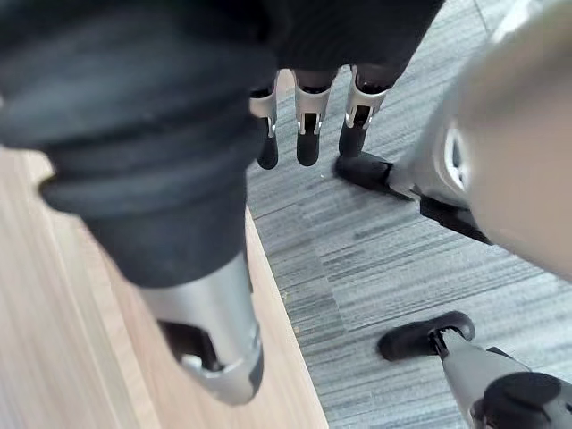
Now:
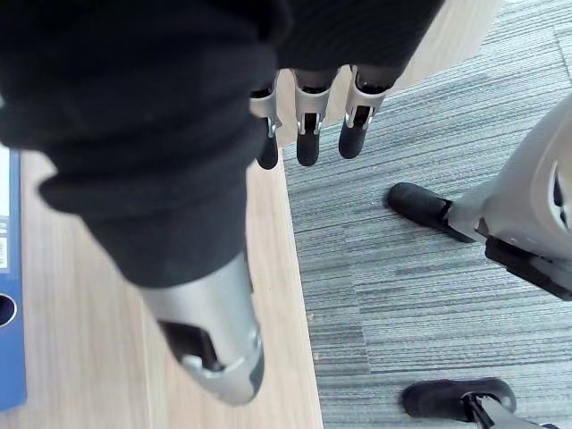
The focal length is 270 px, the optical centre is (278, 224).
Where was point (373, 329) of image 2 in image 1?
[343, 293]
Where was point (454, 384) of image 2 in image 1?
[421, 325]
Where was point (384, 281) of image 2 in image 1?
[345, 247]
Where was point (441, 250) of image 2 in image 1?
[390, 209]
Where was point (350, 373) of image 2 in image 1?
[330, 336]
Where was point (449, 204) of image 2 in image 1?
[390, 166]
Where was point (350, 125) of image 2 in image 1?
on the gripper
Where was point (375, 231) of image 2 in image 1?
[329, 202]
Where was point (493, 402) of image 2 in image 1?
[454, 333]
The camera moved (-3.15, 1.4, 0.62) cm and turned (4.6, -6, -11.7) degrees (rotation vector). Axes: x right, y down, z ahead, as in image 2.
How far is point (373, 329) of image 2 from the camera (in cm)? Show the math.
Same point in image 1: (343, 293)
Lens distortion: small
Without the rotation = (343, 293) rotated by (-4.6, 6, 11.7) degrees = (357, 334)
Shift in x = 357 - 373 = -16 px
Pixels from centre = 357 - 278 = 79 px
Depth = (focal length * move right - pixels from centre * move ahead) / shift = (270 * (-3.15) - 79 * 0.62) / (-16) = (-850.5 - 48.98) / (-16) = -899.48 / (-16) = 56.2 cm
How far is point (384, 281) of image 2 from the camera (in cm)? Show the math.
Same point in image 1: (345, 247)
Lens distortion: small
Without the rotation = (345, 247) rotated by (-4.6, 6, 11.7) degrees = (368, 287)
Shift in x = 368 - 384 = -16 px
Pixels from centre = 368 - 278 = 90 px
Depth = (focal length * move right - pixels from centre * move ahead) / shift = (270 * (-3.15) - 90 * 0.62) / (-16) = (-850.5 - 55.8) / (-16) = -906.3 / (-16) = 56.6 cm
